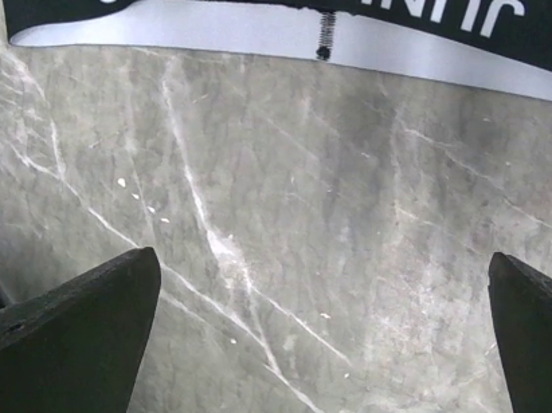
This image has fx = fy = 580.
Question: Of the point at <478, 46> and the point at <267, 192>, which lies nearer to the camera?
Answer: The nearer one is the point at <478, 46>.

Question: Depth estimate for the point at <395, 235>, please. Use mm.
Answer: I'd say 248 mm.

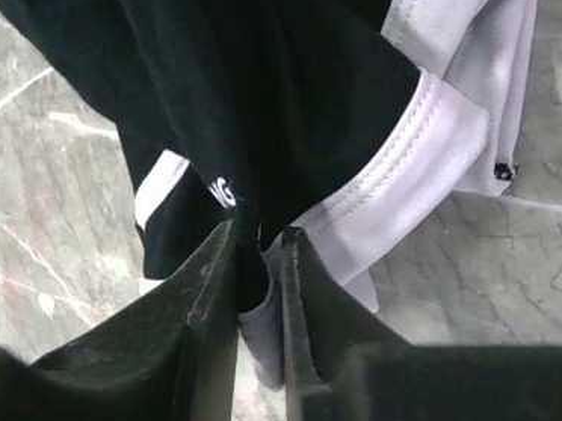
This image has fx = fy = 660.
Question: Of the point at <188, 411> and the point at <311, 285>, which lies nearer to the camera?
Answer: The nearer one is the point at <188, 411>.

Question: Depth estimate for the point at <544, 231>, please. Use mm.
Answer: I'd say 167 mm.

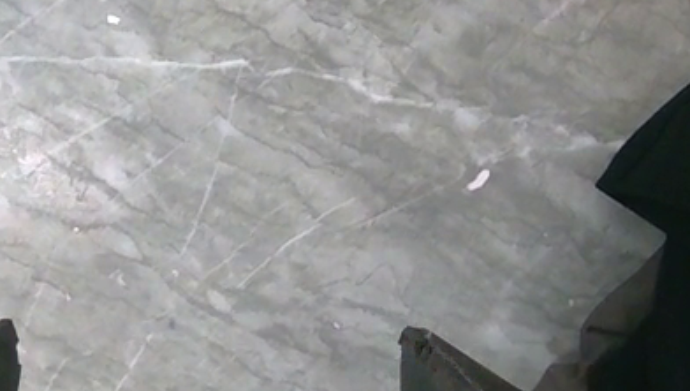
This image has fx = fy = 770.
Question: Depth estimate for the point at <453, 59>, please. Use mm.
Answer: I'd say 245 mm.

